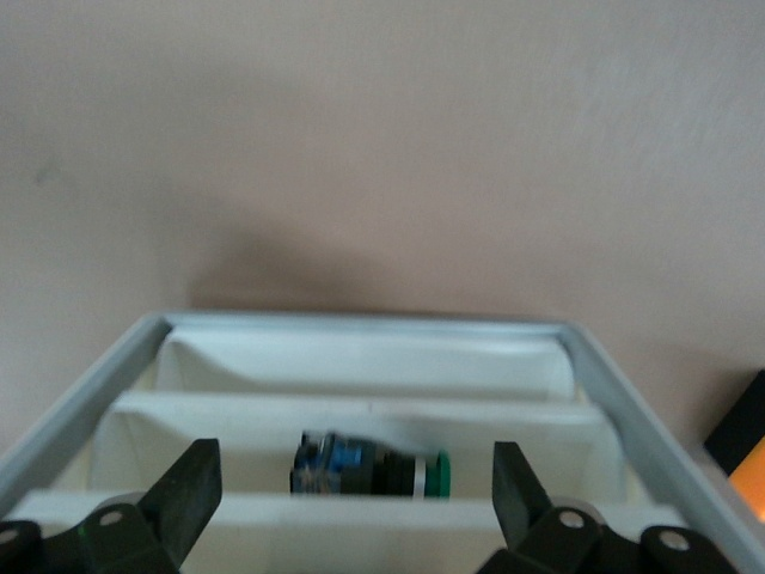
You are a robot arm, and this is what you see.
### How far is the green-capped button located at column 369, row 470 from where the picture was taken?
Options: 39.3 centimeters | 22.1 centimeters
22.1 centimeters

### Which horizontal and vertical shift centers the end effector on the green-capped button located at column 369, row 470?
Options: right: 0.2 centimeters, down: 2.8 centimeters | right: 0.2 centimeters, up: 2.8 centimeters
right: 0.2 centimeters, down: 2.8 centimeters

